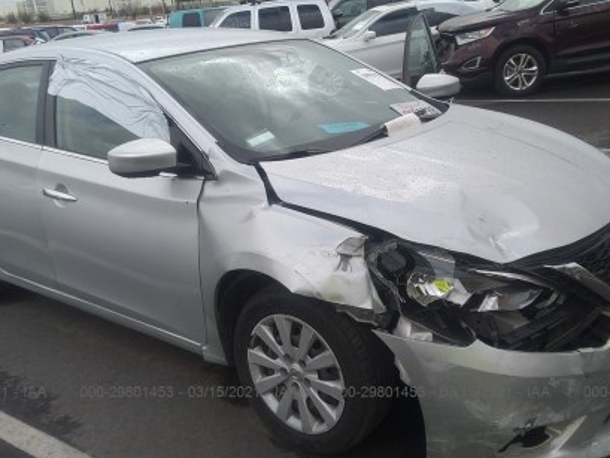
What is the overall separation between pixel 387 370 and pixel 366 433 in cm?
30

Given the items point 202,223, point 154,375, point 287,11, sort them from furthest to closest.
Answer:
1. point 287,11
2. point 154,375
3. point 202,223

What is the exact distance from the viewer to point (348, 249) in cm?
256

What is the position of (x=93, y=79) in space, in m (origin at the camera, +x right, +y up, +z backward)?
(-1.05, 0.74, -3.65)

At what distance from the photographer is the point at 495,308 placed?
242 centimetres

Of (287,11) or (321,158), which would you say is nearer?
(321,158)

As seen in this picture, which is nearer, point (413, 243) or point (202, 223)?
point (413, 243)

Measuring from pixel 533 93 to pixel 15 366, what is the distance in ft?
27.9

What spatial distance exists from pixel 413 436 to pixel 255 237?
3.37 ft

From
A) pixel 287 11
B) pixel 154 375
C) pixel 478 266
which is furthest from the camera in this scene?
pixel 287 11

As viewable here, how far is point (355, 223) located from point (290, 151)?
0.64m

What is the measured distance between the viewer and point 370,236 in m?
2.57

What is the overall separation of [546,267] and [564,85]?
372 inches

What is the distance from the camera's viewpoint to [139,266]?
3307 mm

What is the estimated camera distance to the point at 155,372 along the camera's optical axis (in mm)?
3687

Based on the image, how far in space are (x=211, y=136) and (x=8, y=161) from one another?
1.46 m

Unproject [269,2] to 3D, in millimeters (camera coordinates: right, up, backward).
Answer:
(-735, 4670, -14969)

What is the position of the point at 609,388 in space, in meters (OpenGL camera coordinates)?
(1.04, -0.54, -2.49)

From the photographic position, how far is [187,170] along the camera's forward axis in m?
3.09

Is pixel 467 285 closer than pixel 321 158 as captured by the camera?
Yes

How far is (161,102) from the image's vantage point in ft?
10.7

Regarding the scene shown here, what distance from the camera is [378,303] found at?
2.49 meters

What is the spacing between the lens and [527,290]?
243 centimetres
